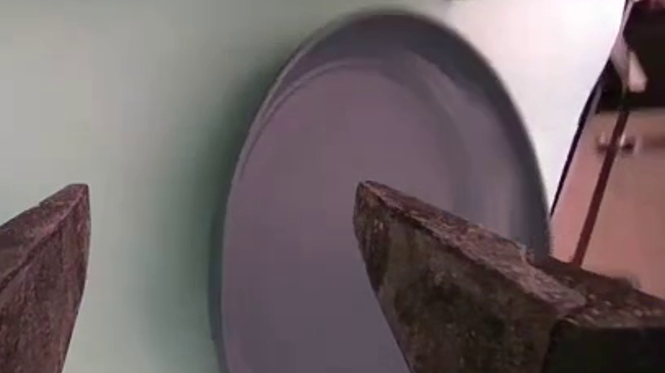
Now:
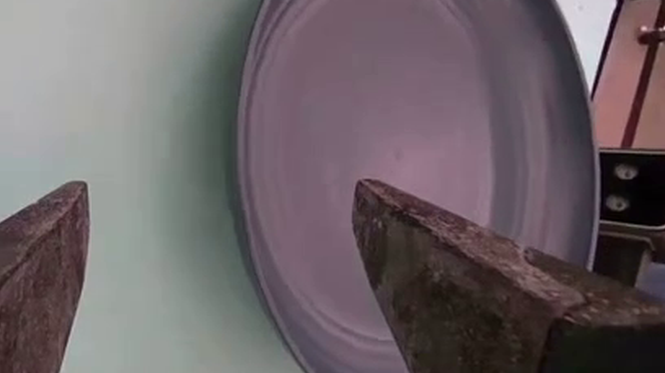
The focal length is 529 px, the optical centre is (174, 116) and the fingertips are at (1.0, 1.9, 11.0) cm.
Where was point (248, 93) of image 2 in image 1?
[244, 160]
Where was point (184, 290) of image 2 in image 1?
out of view
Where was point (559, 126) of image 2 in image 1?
[519, 229]
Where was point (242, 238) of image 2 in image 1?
[214, 317]
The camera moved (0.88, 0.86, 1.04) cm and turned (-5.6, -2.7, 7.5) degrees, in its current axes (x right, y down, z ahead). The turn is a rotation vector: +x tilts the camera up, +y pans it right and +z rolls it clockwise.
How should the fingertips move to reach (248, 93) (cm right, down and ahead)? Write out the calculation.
Match in image 1: (244, 160)
Lens distortion: small
Without the rotation = (244, 160) rotated by (5.6, 2.7, -7.5) degrees = (271, 97)
Shift in x = 271 - 248 = 23 px
Pixels from centre = 271 - 174 = 97 px
Depth = (focal length · move right - pixels from centre · move ahead) / shift = (529 · 0.88 - 97 · 1.04) / 23 = (465.52 - 100.88) / 23 = 364.64 / 23 = 15.9 cm
Right of the camera = (x - centre x) · depth / focal length = (248 - 174) · 15.9 / 529 = 2.2 cm
Down from the camera = (y - centre y) · depth / focal length = (93 - 116) · 15.9 / 529 = -0.7 cm
Offset = (right, down, depth) - fingertips = (2.2, -0.7, 15.9) - (1.0, 1.9, 11.0) = (1.2, -2.6, 4.9) cm
If I closed now, would that point be between the fingertips? no
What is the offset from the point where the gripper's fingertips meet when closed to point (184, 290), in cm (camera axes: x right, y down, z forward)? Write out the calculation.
Match in image 1: out of view, so can't triangulate
Depth ≈ 15.8 cm
Right of the camera = (x - centre x) · depth / focal length = (184 - 174) · 15.8 / 529 = 0.3 cm
Down from the camera = (y - centre y) · depth / focal length = (290 - 116) · 15.8 / 529 = 5.2 cm
Offset = (right, down, depth) - fingertips = (0.3, 5.2, 15.8) - (1.0, 1.9, 11.0) = (-0.7, 3.3, 4.8) cm
If I closed now, would that point be between the fingertips? no
